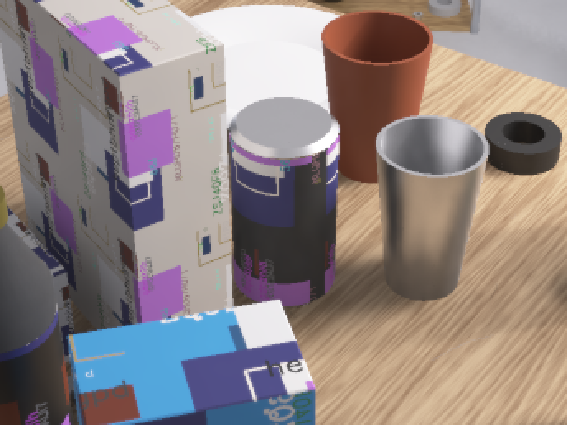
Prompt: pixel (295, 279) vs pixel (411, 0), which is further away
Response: pixel (411, 0)

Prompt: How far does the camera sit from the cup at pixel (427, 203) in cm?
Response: 78.8 cm

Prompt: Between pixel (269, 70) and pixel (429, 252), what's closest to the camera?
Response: pixel (429, 252)

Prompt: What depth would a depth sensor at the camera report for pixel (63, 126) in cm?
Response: 74.4 cm

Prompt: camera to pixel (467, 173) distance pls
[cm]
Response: 77.9 cm

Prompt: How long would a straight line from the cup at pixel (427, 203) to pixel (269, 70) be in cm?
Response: 32.3 cm

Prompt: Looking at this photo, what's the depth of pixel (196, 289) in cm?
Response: 75.8 cm

